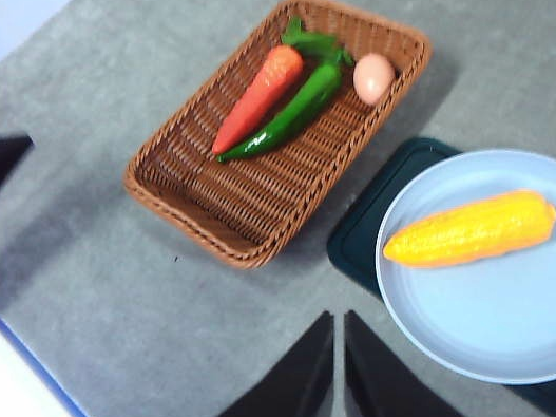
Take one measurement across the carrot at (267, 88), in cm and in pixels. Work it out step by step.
Actual size ≈ 13.1 cm
Edge pixels: (228, 149), (294, 49)
Size in pixels = √((294 - 228)² + (149 - 49)²) = 120 px
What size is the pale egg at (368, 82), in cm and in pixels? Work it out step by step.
Actual size ≈ 5.0 cm
Edge pixels: (360, 98), (383, 56)
Size in pixels = √((383 - 360)² + (98 - 56)²) = 48 px
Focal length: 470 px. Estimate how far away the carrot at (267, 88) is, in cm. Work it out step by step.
Depth = focal length × actual size / size in pixels = 470 × 13.1 / 120 = 51.3 cm
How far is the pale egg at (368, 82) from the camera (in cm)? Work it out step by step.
Depth = focal length × actual size / size in pixels = 470 × 5.0 / 48 = 49.0 cm
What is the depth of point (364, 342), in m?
0.099
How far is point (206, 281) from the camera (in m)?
0.458
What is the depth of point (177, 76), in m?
0.612
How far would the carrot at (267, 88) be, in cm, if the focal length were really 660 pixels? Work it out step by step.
Depth = focal length × actual size / size in pixels = 660 × 13.1 / 120 = 72.0 cm
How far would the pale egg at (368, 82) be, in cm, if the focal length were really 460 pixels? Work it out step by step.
Depth = focal length × actual size / size in pixels = 460 × 5.0 / 48 = 47.9 cm
